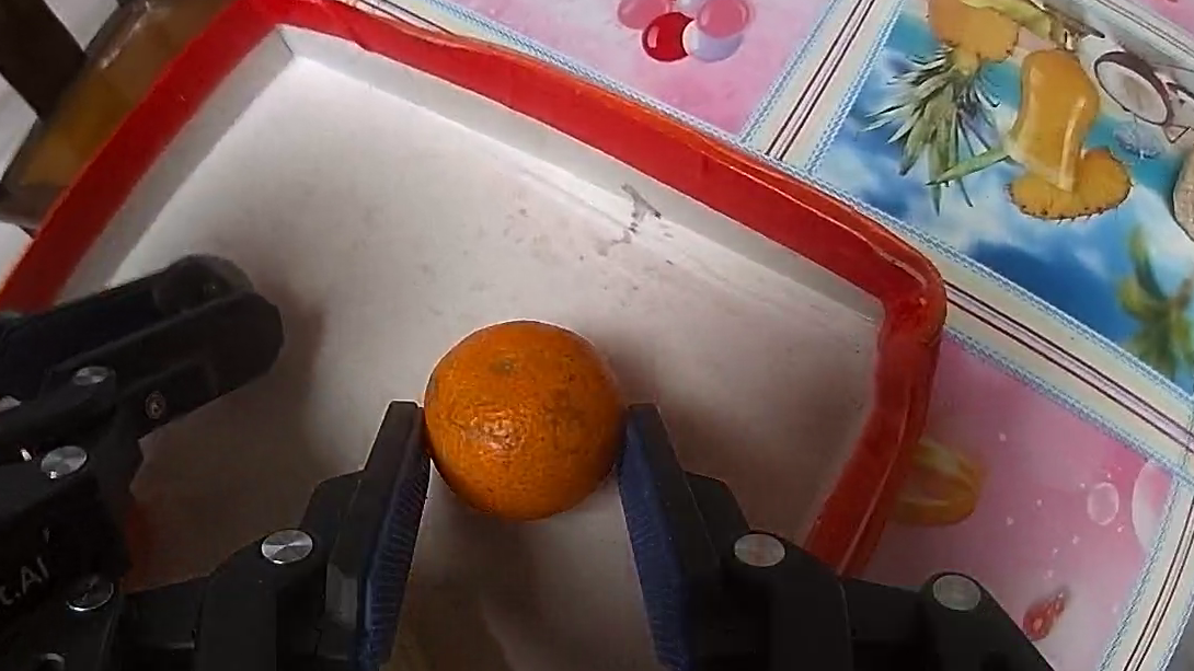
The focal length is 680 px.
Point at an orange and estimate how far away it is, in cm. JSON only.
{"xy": [523, 412], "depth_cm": 10.5}
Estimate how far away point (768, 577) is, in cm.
7.1
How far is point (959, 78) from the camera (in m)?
0.156
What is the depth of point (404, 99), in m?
0.181
